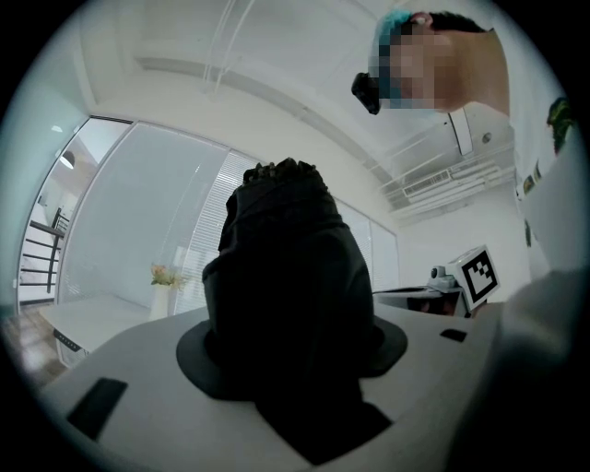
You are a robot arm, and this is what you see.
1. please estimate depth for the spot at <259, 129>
4.8 feet
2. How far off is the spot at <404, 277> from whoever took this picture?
7.9 feet
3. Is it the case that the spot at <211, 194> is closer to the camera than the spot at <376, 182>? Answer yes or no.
yes
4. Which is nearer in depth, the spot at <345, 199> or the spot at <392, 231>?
the spot at <345, 199>
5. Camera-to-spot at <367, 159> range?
7.6 feet
